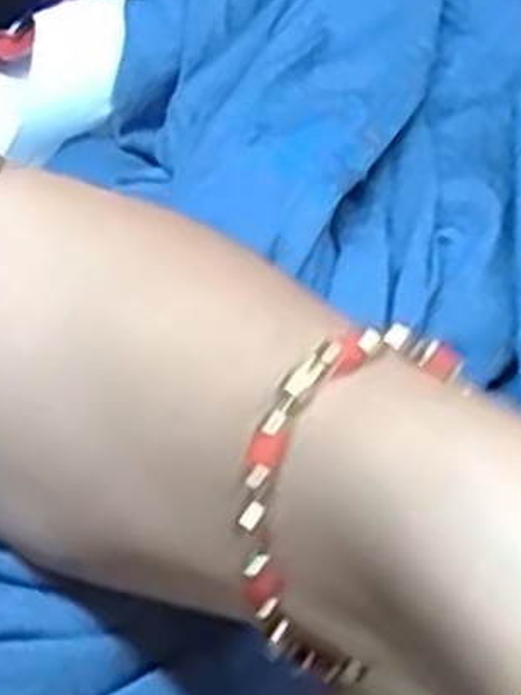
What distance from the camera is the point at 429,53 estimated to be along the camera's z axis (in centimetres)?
41.2

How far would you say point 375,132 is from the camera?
36.6 centimetres

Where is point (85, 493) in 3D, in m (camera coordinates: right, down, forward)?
(-0.036, 0.029, 0.264)

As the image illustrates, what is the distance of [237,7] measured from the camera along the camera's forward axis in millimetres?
448

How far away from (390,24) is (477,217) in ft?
0.352

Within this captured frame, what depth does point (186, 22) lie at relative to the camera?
0.435 m

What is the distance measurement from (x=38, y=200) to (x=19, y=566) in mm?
87

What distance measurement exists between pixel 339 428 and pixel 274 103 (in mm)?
186

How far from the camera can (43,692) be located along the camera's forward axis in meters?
0.290

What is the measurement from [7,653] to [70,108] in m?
0.219

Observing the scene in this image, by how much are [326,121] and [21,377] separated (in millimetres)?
139

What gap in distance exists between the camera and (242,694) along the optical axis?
298 mm

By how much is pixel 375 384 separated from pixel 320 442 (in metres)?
0.014

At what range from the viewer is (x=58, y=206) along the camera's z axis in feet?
0.988

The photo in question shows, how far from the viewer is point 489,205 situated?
35.4 centimetres

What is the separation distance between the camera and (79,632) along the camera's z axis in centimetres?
28.7

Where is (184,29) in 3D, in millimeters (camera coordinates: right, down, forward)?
(-27, -113, 435)

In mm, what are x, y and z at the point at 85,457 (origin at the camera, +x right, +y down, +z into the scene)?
(-36, 22, 261)
